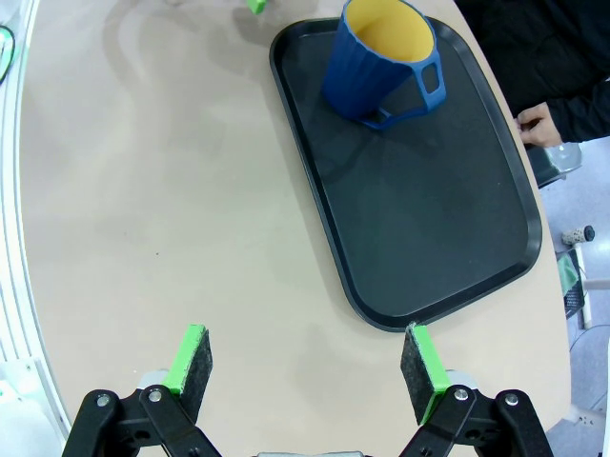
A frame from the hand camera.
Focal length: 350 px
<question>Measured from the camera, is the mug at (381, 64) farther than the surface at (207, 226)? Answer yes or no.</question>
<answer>no</answer>
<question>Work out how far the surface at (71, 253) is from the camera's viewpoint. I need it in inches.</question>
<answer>approx. 11.0 in</answer>
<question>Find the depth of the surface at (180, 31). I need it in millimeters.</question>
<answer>approx. 325 mm</answer>
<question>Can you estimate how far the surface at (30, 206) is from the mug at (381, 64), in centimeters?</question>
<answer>approx. 35.8 cm</answer>
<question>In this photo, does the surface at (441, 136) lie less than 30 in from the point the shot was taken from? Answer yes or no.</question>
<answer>yes</answer>
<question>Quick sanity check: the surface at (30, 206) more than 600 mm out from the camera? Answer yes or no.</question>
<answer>no</answer>
